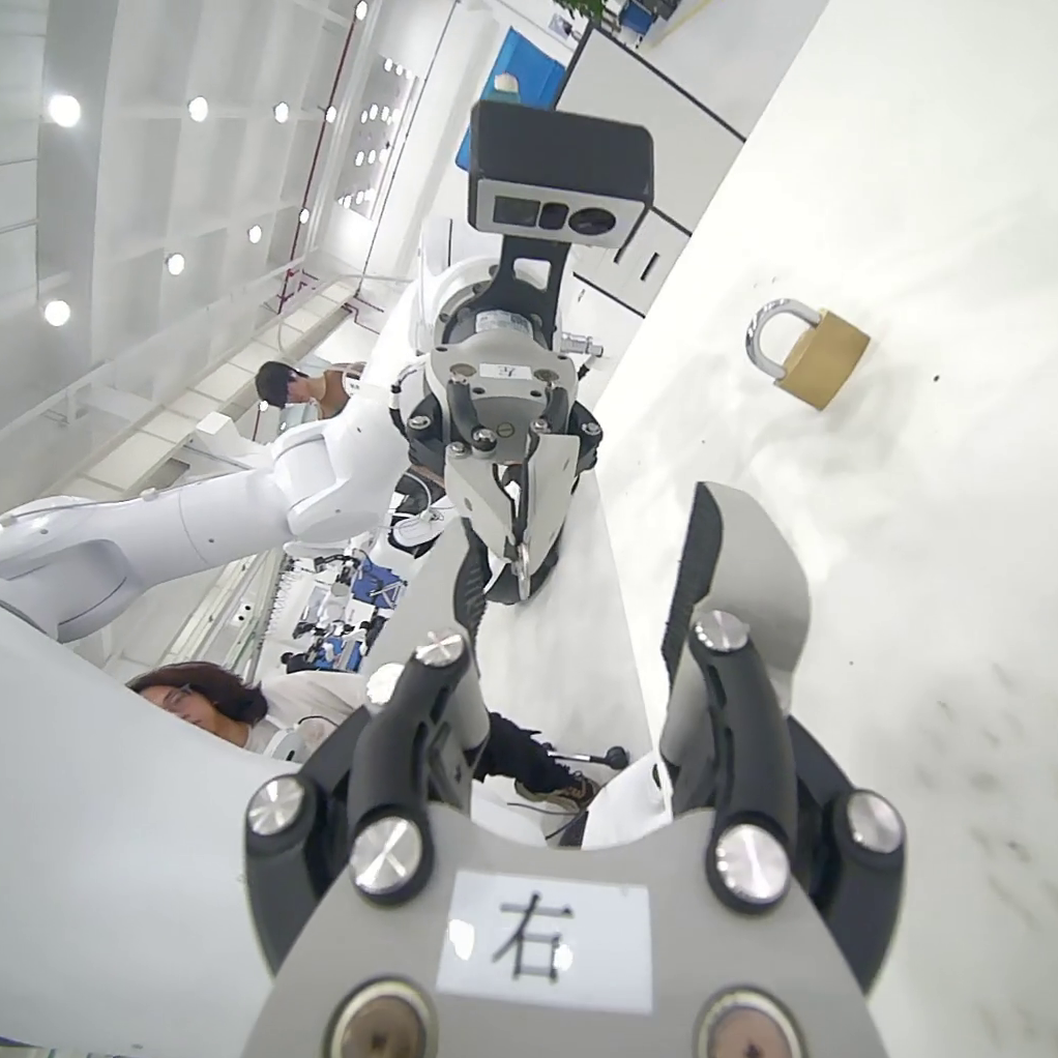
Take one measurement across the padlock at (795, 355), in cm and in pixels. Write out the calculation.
True span ≈ 4.3 cm
Edges: (778, 386), (822, 310)
Span in pixels = √((822 - 778)² + (386 - 310)²) = 88 px
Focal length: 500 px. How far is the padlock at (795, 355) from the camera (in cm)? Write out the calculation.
Distance from the camera = focal length · true span / span in pixels = 500 · 4.3 / 88 = 24.4 cm
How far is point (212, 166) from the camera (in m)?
4.037
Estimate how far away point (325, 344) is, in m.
5.814
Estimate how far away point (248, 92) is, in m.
3.996
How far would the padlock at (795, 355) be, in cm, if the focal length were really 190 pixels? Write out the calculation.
Distance from the camera = focal length · true span / span in pixels = 190 · 4.3 / 88 = 9.3 cm
